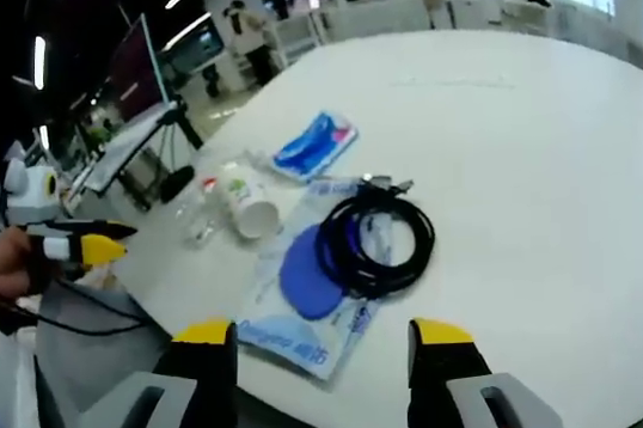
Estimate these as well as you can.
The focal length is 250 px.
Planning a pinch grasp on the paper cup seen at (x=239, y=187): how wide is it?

45 millimetres

